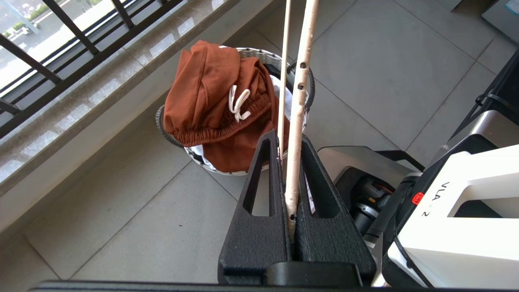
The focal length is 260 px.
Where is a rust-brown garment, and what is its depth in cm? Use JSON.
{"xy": [200, 123], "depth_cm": 59.1}
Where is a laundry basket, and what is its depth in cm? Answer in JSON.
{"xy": [271, 60], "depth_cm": 78.3}
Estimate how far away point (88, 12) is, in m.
0.697
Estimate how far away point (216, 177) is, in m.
1.036
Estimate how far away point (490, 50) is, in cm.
126.8
